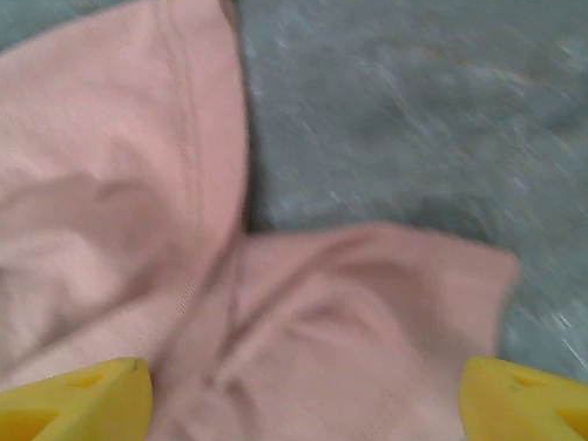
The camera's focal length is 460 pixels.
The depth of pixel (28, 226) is 0.187 metres.
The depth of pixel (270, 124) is 0.161 metres.
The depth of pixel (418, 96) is 0.146 metres.
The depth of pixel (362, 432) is 0.150 metres.
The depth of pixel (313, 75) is 0.157 metres.
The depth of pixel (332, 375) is 0.153 metres.
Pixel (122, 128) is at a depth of 0.180 metres.
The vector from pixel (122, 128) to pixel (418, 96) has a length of 0.113 metres.
